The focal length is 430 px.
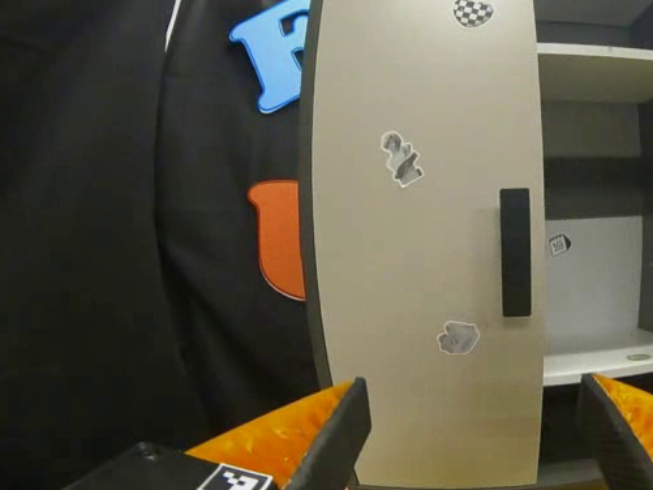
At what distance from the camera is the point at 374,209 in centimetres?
43.1

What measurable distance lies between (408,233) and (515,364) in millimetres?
210

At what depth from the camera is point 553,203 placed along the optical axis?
624mm

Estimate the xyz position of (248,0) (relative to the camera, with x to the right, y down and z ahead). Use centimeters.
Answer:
(-26.6, -67.3, 88.8)

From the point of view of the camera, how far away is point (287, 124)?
0.899 m

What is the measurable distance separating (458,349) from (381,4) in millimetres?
457

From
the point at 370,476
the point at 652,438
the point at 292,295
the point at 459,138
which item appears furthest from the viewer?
the point at 292,295

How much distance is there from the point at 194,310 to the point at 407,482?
26.78 inches

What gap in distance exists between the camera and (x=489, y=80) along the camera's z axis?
0.378 meters

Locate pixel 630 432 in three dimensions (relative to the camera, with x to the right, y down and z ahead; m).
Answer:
(0.079, 0.066, 0.084)

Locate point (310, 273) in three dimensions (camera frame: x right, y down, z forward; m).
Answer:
(-0.018, 0.035, 0.460)

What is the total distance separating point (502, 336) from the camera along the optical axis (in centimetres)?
41.8

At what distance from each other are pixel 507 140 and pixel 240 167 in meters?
0.676

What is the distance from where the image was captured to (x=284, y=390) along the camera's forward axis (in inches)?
38.63

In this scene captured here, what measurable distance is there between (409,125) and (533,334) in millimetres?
295

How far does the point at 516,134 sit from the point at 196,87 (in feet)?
2.659

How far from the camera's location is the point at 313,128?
0.435m

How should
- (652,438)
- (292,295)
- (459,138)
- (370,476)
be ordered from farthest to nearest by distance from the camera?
(292,295), (370,476), (459,138), (652,438)

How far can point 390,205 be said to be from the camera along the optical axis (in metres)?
0.426

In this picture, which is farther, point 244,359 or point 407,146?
point 244,359

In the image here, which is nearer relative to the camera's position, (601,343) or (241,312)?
(601,343)

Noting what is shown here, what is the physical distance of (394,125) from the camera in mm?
412

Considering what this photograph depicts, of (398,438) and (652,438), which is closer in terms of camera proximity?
(652,438)
